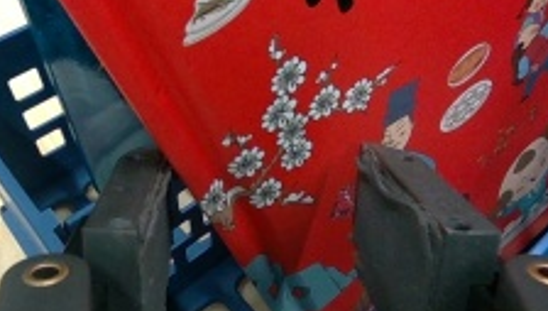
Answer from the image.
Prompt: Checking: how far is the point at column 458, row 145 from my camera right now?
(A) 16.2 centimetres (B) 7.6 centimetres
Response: (A) 16.2 centimetres

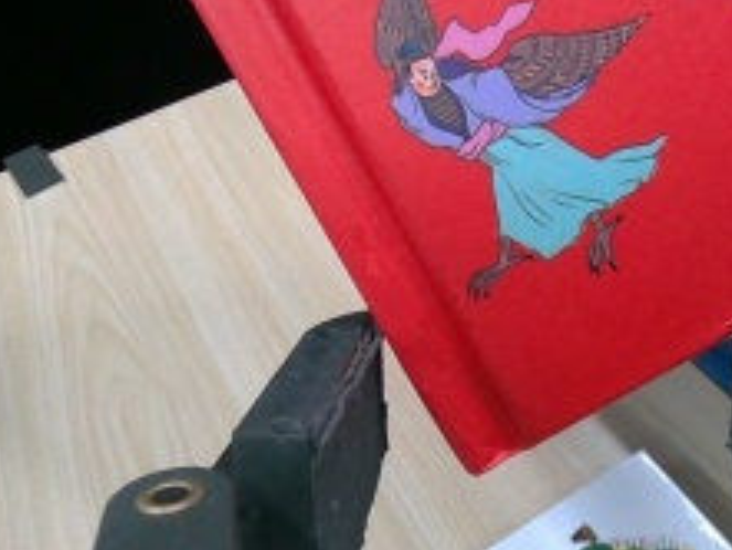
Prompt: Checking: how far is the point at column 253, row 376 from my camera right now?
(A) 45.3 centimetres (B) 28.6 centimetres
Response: (B) 28.6 centimetres

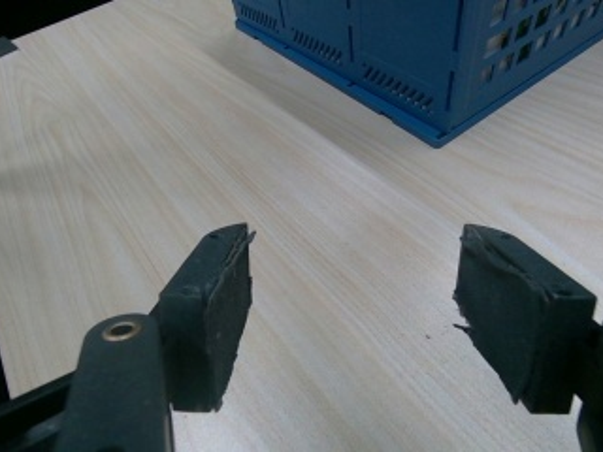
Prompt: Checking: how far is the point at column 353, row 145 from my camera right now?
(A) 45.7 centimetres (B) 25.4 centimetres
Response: (B) 25.4 centimetres

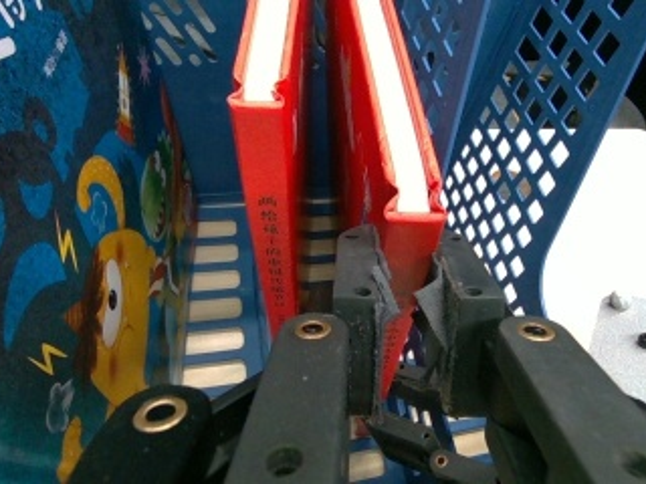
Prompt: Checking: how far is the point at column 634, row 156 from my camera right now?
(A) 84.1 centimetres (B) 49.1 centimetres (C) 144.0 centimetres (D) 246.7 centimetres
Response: (B) 49.1 centimetres

